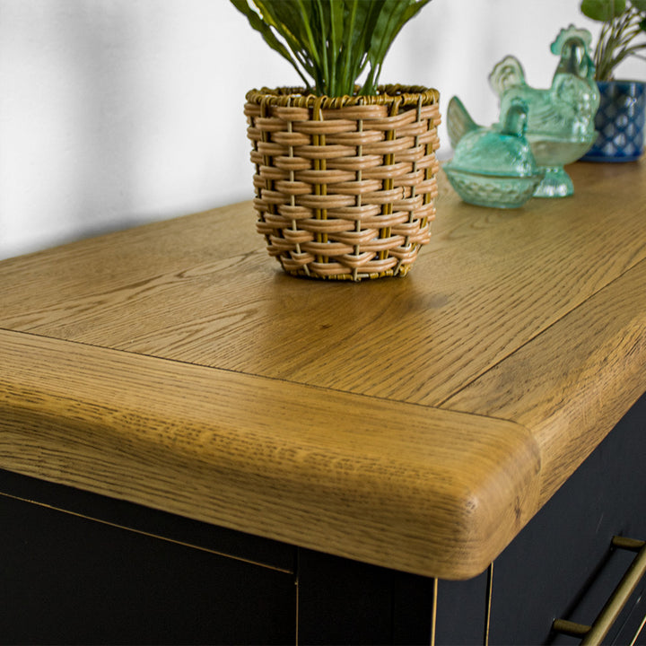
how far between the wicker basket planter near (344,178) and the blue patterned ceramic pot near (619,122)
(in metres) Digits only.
0.8
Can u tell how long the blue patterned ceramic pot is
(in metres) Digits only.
0.1
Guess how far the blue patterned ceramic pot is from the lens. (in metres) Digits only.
1.7
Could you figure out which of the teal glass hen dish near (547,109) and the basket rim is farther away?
teal glass hen dish
